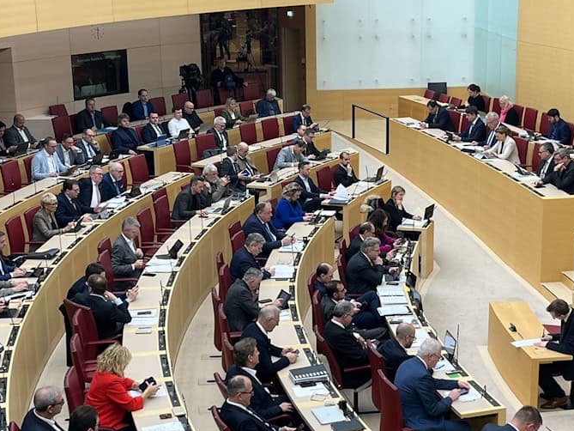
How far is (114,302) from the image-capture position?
9.65 m

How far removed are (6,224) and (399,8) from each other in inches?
576

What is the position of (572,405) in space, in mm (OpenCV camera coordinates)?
(2960, 1969, 10041)

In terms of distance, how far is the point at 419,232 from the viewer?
13.5 meters

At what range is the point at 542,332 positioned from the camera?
419 inches

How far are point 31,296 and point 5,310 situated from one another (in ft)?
1.52

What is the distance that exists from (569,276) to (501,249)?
1580 millimetres

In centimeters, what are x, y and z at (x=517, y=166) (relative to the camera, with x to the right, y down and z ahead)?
(357, -75, 1502)

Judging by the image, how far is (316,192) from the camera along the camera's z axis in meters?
15.0

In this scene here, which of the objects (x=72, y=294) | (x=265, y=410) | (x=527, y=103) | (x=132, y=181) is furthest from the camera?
(x=527, y=103)

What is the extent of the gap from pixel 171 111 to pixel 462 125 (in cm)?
727

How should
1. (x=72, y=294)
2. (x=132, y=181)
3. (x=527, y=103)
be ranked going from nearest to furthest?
(x=72, y=294) → (x=132, y=181) → (x=527, y=103)

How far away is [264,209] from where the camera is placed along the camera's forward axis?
1230cm

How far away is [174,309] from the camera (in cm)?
1056

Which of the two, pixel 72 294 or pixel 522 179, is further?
pixel 522 179

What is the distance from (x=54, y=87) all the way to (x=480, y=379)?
40.1ft

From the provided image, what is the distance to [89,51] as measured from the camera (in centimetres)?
2078

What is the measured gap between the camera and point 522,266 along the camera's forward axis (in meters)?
13.8

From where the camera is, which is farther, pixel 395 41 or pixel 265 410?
pixel 395 41

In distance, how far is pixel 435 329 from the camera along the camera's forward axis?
1212cm

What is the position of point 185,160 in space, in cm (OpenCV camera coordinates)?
(-175, -94, 1692)

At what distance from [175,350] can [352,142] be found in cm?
1225
